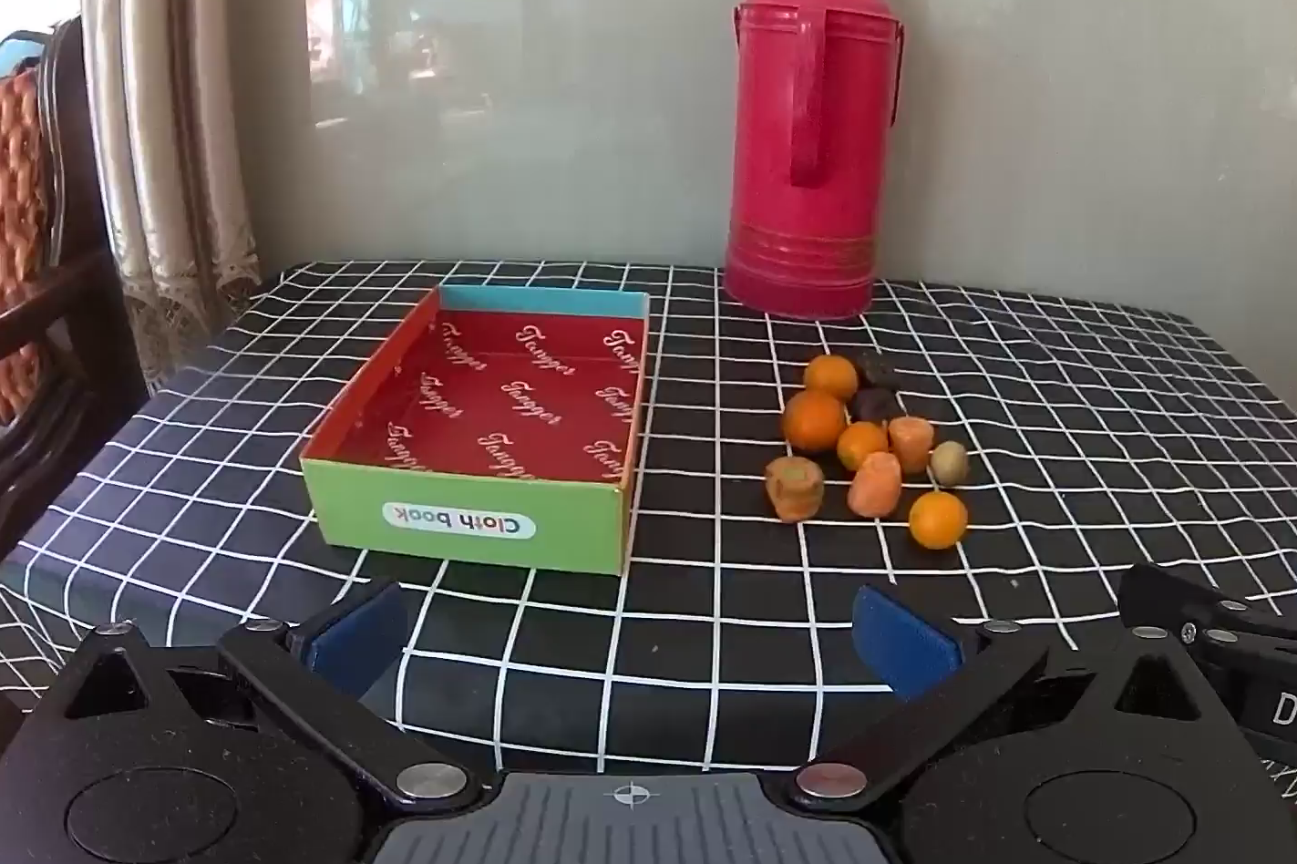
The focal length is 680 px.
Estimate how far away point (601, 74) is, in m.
0.632
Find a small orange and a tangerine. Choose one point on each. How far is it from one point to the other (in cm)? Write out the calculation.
Small orange: at (812, 421), depth ≈ 40.3 cm
Tangerine: at (827, 372), depth ≈ 45.1 cm
Difference across the image ≈ 4.1 cm
Depth difference = 45.1 - 40.3 = 4.8 cm
Distance = sqrt(difference across the image^2 + depth difference^2) = sqrt(4.1^2 + 4.8^2) = 6.3 cm
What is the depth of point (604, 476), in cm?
39.3
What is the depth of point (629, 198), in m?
0.695
